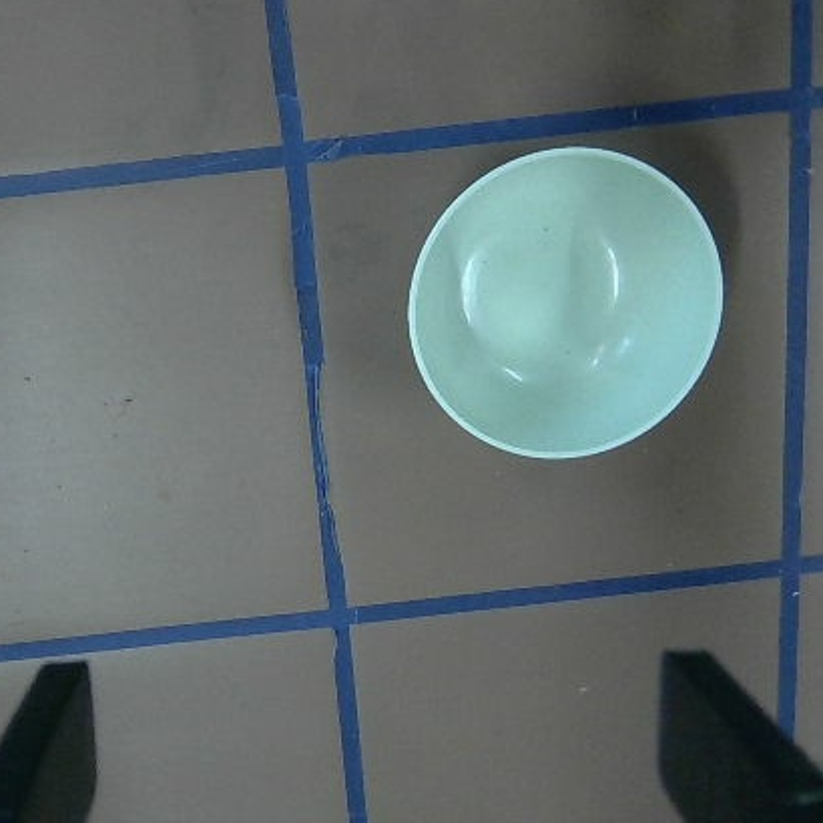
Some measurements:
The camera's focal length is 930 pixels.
Query: Give the end-effector-frame move to the green bowl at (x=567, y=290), all three parts.
Options: 0.114 meters to the right, 0.050 meters up, 0.295 meters forward | 0.114 meters to the left, 0.050 meters down, 0.295 meters forward | 0.114 meters to the right, 0.050 meters down, 0.295 meters forward | 0.114 meters to the left, 0.050 meters up, 0.295 meters forward
Result: 0.114 meters to the right, 0.050 meters up, 0.295 meters forward
